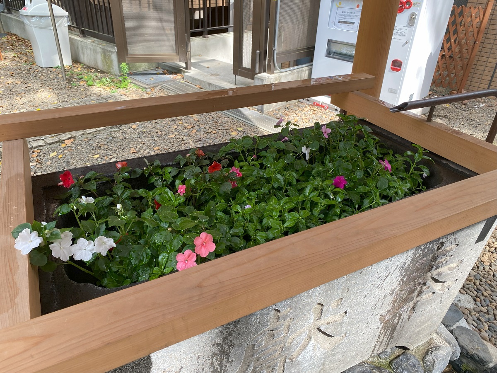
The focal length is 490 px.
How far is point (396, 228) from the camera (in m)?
0.889
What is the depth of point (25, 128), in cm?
107.9
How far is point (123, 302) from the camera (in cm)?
77.9
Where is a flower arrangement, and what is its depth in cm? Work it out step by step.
Position in the image: (218, 202)
Edges: (15, 246), (423, 151)
Apparent size = sqrt((423 - 15)^2 + (246 - 151)^2) = 419 px
Physical size ≈ 95.0 cm
Depth = focal length * physical size / apparent size = 490 * 95.0 / 419 = 111.1 cm
